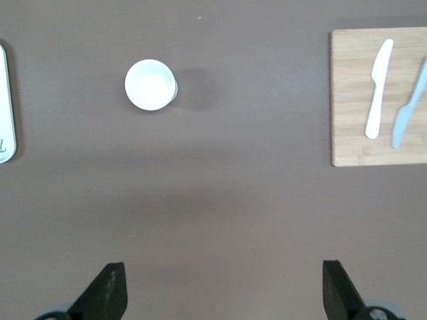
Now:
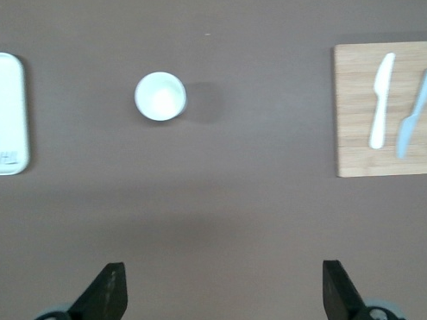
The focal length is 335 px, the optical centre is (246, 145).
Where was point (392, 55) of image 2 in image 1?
[391, 41]
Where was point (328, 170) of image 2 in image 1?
[323, 159]
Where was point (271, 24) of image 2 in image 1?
[266, 7]
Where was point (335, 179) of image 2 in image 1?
[329, 169]
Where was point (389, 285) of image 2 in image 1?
[380, 272]
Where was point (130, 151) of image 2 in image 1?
[121, 139]
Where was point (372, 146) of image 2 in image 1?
[367, 135]
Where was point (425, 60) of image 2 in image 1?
[425, 47]
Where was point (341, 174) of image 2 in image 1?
[335, 163]
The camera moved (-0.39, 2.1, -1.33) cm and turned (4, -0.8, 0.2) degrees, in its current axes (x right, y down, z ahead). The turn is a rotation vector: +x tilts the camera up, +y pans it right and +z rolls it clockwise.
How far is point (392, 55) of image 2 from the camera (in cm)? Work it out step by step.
In image 1: (391, 41)
Lens distortion: small
With the camera's turn undone = (391, 41) rotated by (-4, 0.8, -0.2) degrees = (393, 65)
Parallax in y = 65 − 55 = 10 px
Pixels from centre = 65 − 145 = -80 px
Depth = (focal length × move down − pixels from centre × move ahead) / parallax = (335 × 2.1 − (-80) × (-1.33)) / 10 = (703.5 − 106.4) / 10 = 597.1 / 10 = 59.7 cm
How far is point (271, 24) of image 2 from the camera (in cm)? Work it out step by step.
In image 1: (266, 7)
Lens distortion: small
With the camera's turn undone = (266, 7) rotated by (-4, 0.8, -0.2) degrees = (270, 33)
Parallax in y = 33 − 24 = 9 px, too small to triangulate
Depth by eye ≈ 60.6 cm
